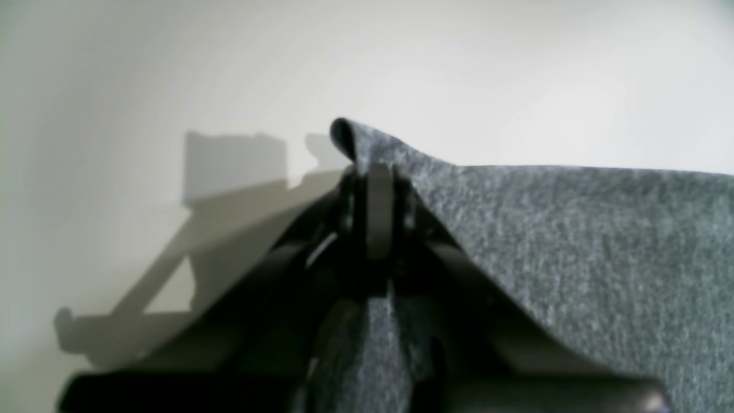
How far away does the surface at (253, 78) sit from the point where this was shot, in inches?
6.1
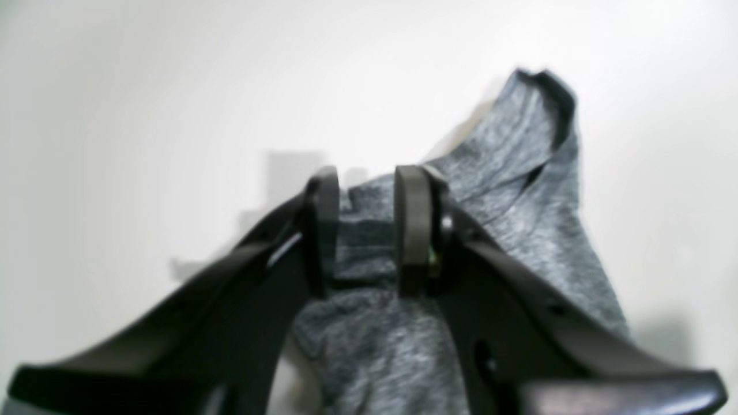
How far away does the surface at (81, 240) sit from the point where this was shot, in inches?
8.5
